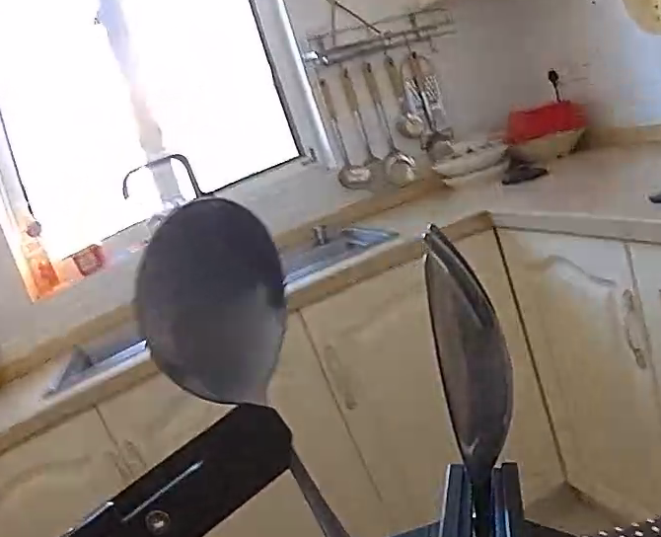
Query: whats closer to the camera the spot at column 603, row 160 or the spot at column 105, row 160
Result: The spot at column 603, row 160.
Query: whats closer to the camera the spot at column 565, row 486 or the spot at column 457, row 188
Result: The spot at column 565, row 486.
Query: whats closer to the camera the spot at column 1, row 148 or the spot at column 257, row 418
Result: The spot at column 257, row 418.
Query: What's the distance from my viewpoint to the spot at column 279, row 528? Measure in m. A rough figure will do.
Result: About 1.2 m.
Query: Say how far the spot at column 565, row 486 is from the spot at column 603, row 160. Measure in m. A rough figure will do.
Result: About 0.8 m.
